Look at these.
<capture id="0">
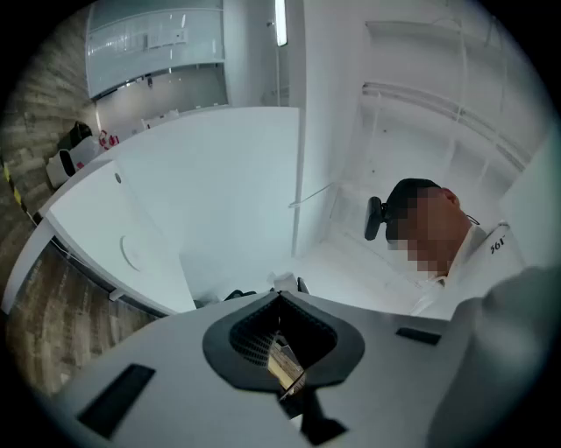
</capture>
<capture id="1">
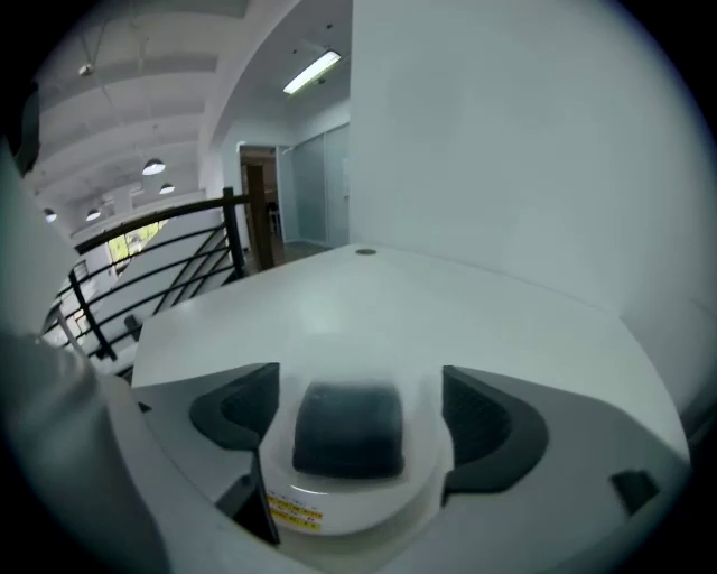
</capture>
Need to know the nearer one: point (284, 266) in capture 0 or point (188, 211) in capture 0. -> Point (188, 211) in capture 0
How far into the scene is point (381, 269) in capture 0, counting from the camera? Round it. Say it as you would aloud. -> Two hundred thirty centimetres
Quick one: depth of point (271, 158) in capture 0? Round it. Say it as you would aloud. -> One hundred twelve centimetres
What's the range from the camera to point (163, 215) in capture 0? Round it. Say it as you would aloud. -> Seventy-six centimetres
